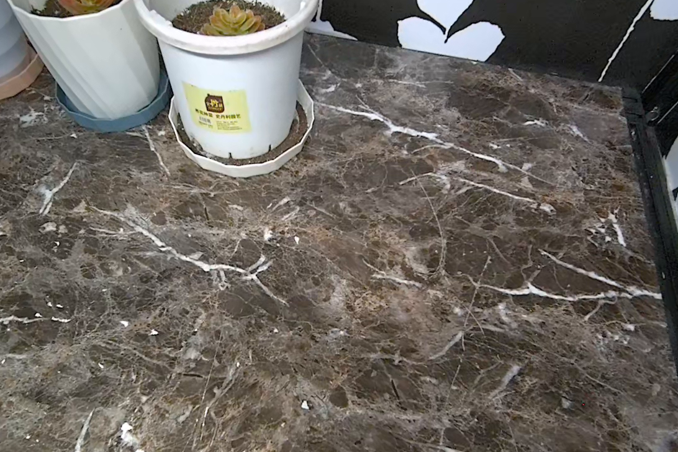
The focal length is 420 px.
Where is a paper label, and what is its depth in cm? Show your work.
Location: (215, 107)
Edges: (188, 105), (248, 113)
Apparent size = √((248 − 188)² + (113 − 105)²) = 61 px
Actual size ≈ 6.2 cm
Distance from the camera = focal length × actual size ÷ apparent size = 420 × 6.2 ÷ 61 = 42.7 cm
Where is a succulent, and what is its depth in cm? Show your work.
Location: (236, 21)
Edges: (209, 19), (262, 19)
Apparent size = 262 − 209 = 53 px
Actual size ≈ 5.2 cm
Distance from the camera = focal length × actual size ÷ apparent size = 420 × 5.2 ÷ 53 = 41.2 cm
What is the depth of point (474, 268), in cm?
41.9
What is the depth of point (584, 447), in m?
0.345
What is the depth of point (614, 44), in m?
0.538
